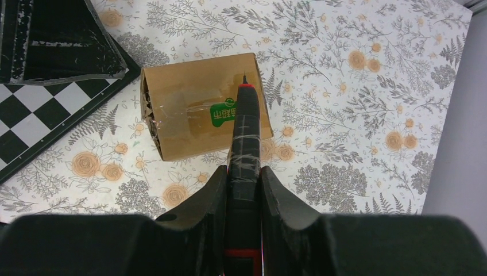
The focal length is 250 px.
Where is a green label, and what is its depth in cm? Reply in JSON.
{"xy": [222, 110], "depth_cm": 25.4}
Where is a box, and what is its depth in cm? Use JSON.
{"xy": [188, 89], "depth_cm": 24.7}
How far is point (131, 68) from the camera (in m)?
0.39
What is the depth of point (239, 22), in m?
0.45
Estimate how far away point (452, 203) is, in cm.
49.0
